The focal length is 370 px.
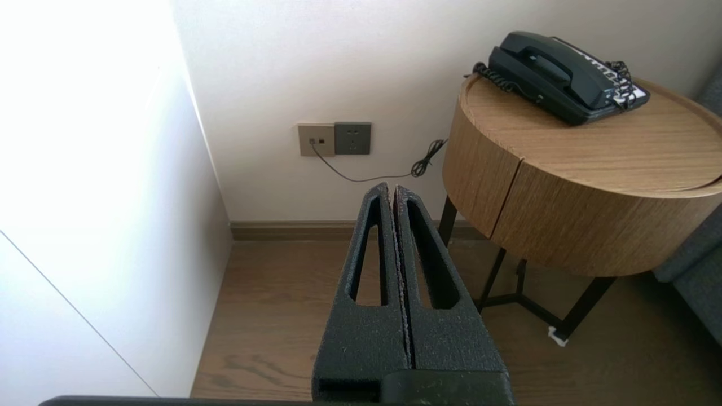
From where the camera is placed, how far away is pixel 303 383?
0.849 metres

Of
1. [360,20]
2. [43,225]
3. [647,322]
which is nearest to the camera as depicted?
[43,225]

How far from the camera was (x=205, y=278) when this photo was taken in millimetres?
922

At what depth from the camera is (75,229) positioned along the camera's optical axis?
483mm

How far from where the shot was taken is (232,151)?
37.35 inches

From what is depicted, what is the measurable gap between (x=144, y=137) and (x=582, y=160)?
697 mm

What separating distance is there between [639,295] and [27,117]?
4.372ft

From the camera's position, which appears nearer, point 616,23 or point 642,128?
point 642,128

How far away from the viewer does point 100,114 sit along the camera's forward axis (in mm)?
525

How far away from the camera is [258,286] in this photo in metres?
1.031

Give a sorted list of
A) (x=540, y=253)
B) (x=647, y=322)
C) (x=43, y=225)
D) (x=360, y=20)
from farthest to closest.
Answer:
(x=647, y=322) → (x=360, y=20) → (x=540, y=253) → (x=43, y=225)

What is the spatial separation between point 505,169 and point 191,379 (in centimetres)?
82.2

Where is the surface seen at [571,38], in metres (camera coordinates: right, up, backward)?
(0.439, 0.356, -0.759)

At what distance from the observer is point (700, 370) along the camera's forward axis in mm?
864

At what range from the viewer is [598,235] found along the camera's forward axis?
0.481 m

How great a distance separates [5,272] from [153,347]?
1.150ft

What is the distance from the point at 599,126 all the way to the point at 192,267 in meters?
0.851

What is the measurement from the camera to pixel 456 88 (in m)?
0.835

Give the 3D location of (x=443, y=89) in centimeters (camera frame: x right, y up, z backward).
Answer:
(18.8, 27.2, -83.7)

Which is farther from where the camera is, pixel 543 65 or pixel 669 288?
pixel 669 288

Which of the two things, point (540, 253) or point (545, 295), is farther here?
point (545, 295)

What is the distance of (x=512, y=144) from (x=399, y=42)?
1.257 feet

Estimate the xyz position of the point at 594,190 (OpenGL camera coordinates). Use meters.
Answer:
(0.283, 0.021, -0.442)
